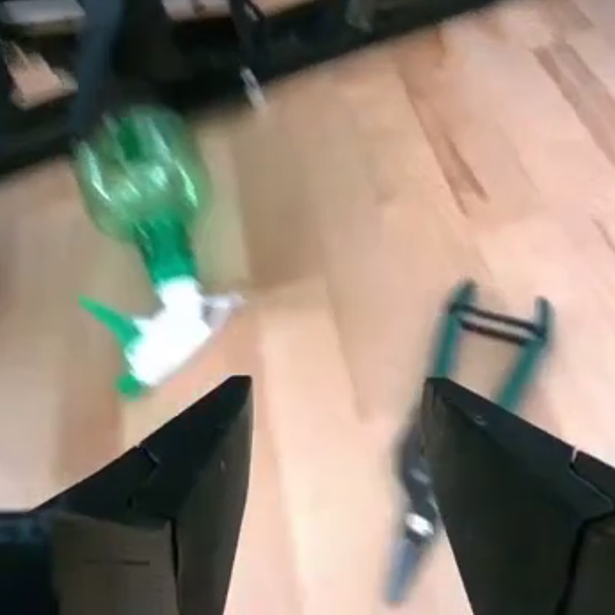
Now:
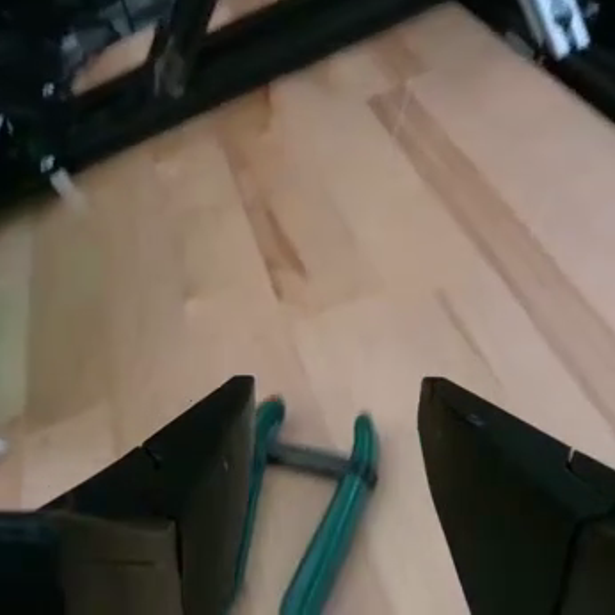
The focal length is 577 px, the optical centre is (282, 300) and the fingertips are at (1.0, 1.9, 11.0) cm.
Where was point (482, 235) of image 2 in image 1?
out of view
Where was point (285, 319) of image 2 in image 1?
[467, 227]
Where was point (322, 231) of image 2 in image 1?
[496, 162]
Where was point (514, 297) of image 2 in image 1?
out of view
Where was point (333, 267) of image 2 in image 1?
[507, 192]
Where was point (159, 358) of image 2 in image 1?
[362, 246]
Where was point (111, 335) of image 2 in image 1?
[316, 225]
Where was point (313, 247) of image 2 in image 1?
[489, 174]
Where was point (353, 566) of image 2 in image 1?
[529, 411]
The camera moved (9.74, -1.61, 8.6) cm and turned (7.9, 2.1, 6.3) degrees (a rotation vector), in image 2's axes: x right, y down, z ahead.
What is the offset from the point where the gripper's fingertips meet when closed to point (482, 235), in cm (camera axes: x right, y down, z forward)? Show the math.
Match in image 1: out of view, so can't triangulate
Estimated depth: about 26.9 cm
Right of the camera = (x - centre x) * depth / focal length = (482 - 282) * 26.9 / 577 = 9.3 cm
Down from the camera = (y - centre y) * depth / focal length = (235 - 300) * 26.9 / 577 = -3.0 cm
From the fingertips = (right, down, depth) - fingertips = (9.3, -3.0, 26.9) - (1.0, 1.9, 11.0) = (8.3, -4.9, 15.9) cm
Between the fingers? no
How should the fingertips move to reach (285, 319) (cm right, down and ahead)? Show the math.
Match in image 1: (467, 227)
Lens distortion: small
Corrected for the turn = (467, 227) rotated by (-7.9, -2.1, -6.3) degrees = (438, 289)
Shift in x = 438 - 285 = 153 px
Pixels from centre = 438 - 282 = 156 px
Depth = (focal length * move right - pixels from centre * move ahead) / shift = (577 * 9.74 - 156 * 8.6) / 153 = (5619.98 - 1341.6) / 153 = 4278.38 / 153 = 28.0 cm
Right of the camera = (x - centre x) * depth / focal length = (285 - 282) * 28.0 / 577 = 0.1 cm
Down from the camera = (y - centre y) * depth / focal length = (319 - 300) * 28.0 / 577 = 0.9 cm
From the fingertips = (right, down, depth) - fingertips = (0.1, 0.9, 28.0) - (1.0, 1.9, 11.0) = (-0.9, -1.0, 17.0) cm
Between the fingers? no
